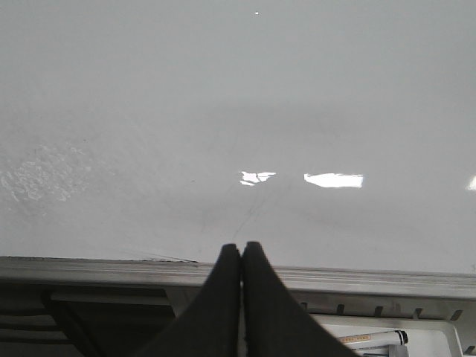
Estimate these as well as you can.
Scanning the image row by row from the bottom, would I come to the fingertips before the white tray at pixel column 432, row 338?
No.
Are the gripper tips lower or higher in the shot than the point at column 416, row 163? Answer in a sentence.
In the shot, the gripper tips appear lower than the point at column 416, row 163.
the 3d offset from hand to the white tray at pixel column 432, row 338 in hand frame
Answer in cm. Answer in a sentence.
Move 20.9 centimetres right, 23.9 centimetres down and 20.6 centimetres forward.
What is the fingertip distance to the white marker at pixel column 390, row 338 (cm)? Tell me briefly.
Something like 35.7 centimetres.
